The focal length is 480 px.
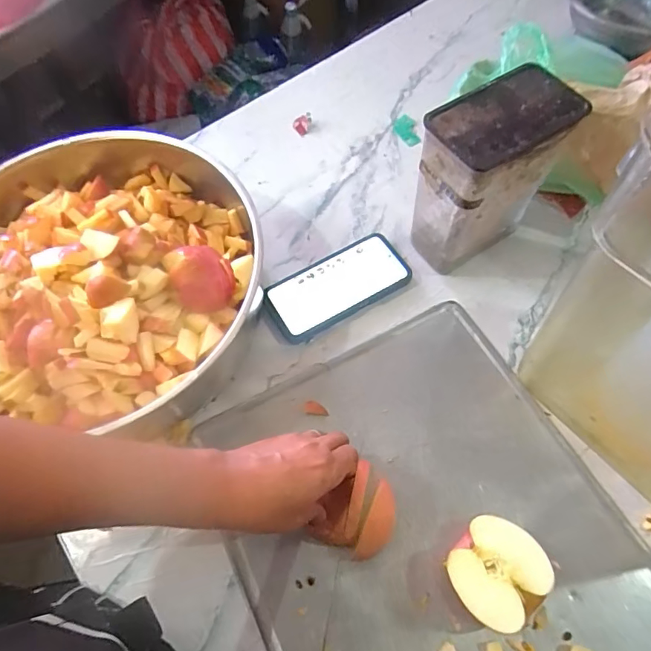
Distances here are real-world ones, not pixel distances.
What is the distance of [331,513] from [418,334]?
22.5 centimetres

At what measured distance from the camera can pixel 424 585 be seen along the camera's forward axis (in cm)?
42.2

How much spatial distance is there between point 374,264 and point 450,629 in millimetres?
373

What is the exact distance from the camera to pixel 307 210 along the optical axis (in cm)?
63.4

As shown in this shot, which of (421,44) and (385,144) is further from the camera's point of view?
(421,44)

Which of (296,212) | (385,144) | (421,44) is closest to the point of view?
(296,212)

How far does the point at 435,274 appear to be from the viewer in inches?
22.73

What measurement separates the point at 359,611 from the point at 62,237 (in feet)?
1.504

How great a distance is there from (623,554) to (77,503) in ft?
1.475

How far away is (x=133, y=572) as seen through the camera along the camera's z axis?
437mm

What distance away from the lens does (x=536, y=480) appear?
45.7cm

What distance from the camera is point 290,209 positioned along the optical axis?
2.092 ft

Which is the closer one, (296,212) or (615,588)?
(615,588)

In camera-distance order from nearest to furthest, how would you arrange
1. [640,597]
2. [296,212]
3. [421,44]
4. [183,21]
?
[640,597] → [296,212] → [421,44] → [183,21]

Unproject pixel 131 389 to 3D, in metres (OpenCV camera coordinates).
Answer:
(-0.187, 0.061, 0.463)

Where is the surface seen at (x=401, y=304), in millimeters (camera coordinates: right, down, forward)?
(88, -25, 556)

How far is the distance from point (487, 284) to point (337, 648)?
1.305 ft

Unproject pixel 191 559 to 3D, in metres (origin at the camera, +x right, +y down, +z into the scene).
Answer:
(-0.124, 0.215, 0.442)

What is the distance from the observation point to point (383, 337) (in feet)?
1.773

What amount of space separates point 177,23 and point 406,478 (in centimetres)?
155.7

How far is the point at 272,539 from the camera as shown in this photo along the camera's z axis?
0.444 m

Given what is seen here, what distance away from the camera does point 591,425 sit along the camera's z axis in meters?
0.474

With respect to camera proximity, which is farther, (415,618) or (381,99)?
(381,99)
